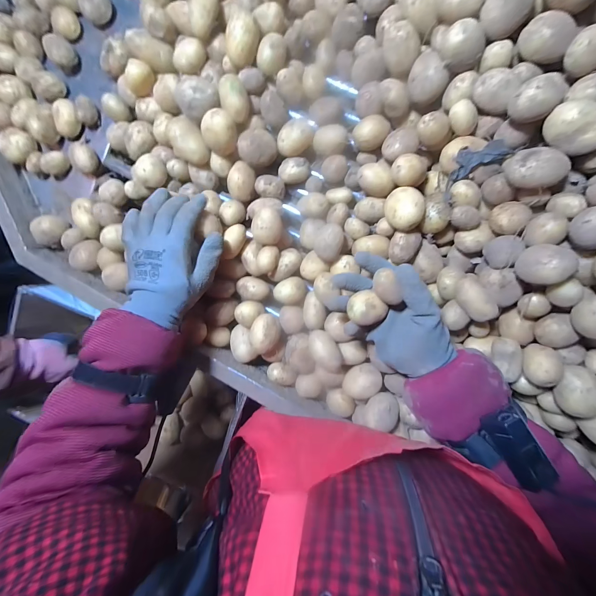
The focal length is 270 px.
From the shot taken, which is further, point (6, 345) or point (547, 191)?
point (6, 345)

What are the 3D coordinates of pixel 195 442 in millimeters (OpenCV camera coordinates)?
(-215, 303, 575)

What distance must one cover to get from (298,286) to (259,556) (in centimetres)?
29.0

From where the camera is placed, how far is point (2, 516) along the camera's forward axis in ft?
0.76

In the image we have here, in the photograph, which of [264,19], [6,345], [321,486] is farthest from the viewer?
[6,345]

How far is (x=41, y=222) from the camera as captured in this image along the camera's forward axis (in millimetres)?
429

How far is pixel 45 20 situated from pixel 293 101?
1.438 feet

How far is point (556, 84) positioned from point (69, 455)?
56.4cm

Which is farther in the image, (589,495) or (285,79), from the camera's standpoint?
(285,79)

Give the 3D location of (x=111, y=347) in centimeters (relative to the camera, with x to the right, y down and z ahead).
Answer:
(-19.5, 5.2, 28.6)

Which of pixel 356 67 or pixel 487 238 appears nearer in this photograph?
pixel 487 238

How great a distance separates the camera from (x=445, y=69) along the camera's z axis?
1.000 ft

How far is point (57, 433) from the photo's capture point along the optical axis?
25.6cm

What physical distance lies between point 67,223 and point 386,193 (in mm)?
516

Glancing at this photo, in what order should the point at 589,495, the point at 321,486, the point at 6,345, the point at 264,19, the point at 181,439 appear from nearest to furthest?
the point at 321,486 < the point at 589,495 < the point at 264,19 < the point at 6,345 < the point at 181,439

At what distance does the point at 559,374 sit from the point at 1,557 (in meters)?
0.49

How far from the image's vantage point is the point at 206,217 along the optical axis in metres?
0.35

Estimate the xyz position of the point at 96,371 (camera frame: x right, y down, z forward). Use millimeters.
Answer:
(-208, 76, 281)

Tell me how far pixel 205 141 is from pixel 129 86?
149mm

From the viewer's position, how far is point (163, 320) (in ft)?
1.02

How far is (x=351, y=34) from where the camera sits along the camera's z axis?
0.36 m

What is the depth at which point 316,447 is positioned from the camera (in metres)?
0.24

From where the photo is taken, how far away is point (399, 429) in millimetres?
389
